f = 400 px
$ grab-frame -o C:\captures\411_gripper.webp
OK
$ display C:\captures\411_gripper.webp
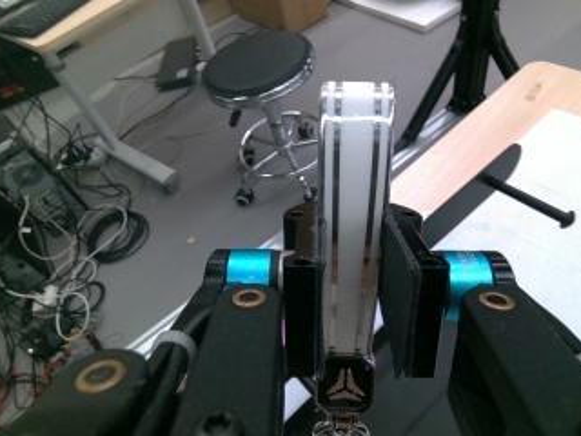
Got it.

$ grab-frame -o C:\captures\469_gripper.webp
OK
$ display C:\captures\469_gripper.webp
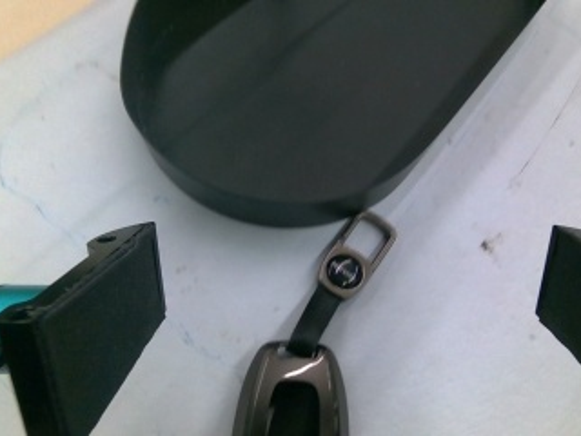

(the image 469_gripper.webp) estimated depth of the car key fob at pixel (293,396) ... 5.5 inches
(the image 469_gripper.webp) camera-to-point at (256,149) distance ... 7.6 inches
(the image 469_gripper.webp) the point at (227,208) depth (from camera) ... 6.7 inches
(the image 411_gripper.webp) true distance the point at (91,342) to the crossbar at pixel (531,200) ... 48.8 inches
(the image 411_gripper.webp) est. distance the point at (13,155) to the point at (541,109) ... 56.4 inches
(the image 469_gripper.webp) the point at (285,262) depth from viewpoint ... 6.9 inches
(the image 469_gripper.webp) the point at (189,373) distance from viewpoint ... 6.2 inches
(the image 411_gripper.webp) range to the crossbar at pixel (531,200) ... 7.3 inches
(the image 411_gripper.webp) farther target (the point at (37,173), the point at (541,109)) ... the point at (37,173)
